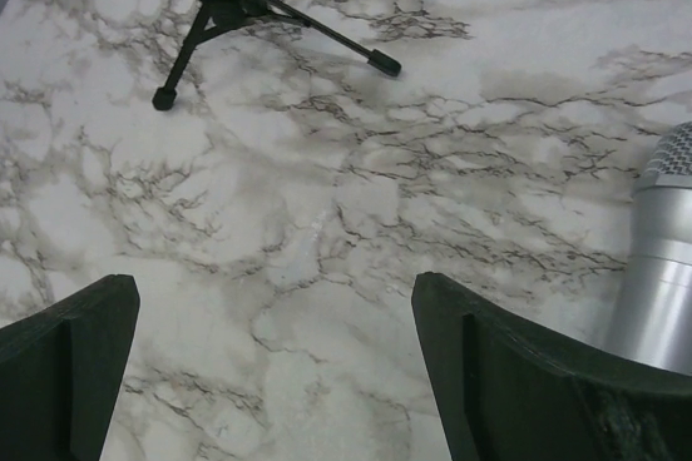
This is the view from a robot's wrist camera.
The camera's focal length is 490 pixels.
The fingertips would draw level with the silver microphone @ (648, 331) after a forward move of 1.1 cm.
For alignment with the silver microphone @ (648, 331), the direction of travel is right.
